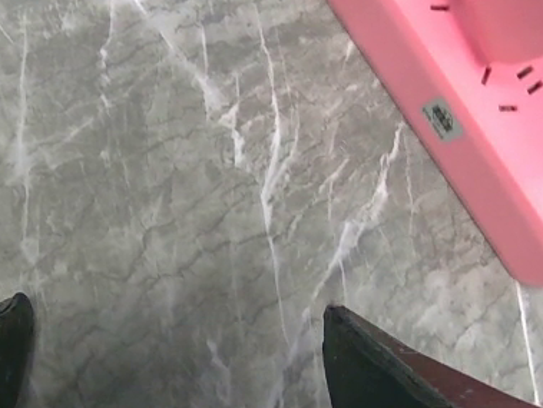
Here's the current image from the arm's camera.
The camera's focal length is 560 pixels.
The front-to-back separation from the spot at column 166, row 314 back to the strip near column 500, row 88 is 5 centimetres.
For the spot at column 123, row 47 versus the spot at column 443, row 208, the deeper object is the spot at column 443, row 208.
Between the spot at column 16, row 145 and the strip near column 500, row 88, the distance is 16 centimetres.
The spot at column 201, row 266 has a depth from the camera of 17 centimetres.
